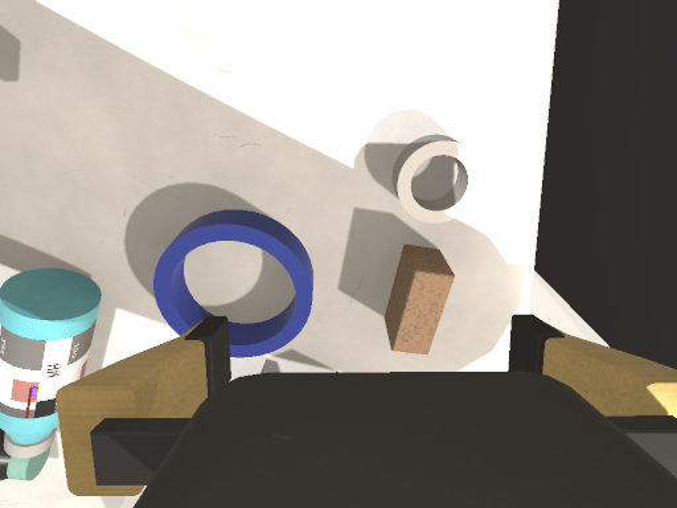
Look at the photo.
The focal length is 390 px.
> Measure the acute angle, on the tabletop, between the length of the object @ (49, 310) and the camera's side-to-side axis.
66 degrees
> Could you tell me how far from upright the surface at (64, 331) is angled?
46 degrees
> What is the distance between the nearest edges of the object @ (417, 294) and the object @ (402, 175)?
0.9 in
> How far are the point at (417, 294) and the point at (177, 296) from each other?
5.9 in
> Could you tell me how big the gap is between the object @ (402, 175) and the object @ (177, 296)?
2.7 in
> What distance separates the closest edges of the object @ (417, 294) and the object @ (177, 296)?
2.1 in
